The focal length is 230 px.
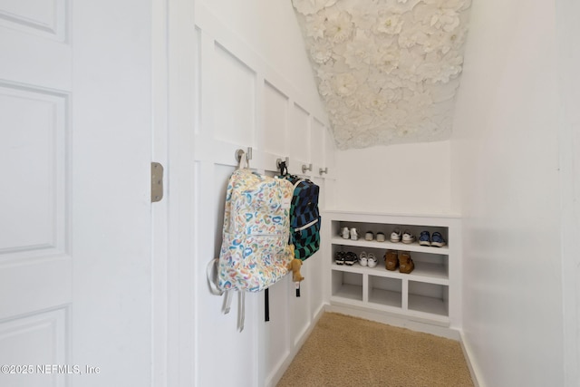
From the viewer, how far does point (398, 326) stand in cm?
170

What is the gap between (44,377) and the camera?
1.25ft

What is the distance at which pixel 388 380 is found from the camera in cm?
120

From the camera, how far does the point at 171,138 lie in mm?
534

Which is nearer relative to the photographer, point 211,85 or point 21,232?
point 21,232

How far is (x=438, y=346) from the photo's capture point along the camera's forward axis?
4.86 ft

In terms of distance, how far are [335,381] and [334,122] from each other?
175cm

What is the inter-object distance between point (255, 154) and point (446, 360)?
163 cm

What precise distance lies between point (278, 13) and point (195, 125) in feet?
3.00

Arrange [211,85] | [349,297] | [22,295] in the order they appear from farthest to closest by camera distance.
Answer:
[349,297] → [211,85] → [22,295]

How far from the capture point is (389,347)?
4.80ft

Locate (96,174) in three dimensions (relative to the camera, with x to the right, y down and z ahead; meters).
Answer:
(-0.36, -0.04, 0.43)

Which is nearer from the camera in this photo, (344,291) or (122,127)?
(122,127)

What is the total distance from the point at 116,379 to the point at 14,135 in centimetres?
47

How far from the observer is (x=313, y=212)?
1144 millimetres

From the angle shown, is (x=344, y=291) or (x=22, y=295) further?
(x=344, y=291)

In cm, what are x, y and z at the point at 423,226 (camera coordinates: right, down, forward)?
(110, 27, 186)

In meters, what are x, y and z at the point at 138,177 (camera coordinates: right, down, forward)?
(-0.32, -0.03, 0.48)

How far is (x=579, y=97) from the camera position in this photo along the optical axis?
46cm

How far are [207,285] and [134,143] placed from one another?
0.50 m

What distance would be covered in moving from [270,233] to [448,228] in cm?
150

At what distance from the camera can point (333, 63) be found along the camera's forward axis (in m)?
1.54

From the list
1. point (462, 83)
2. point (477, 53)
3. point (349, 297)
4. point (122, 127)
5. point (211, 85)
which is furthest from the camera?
point (349, 297)
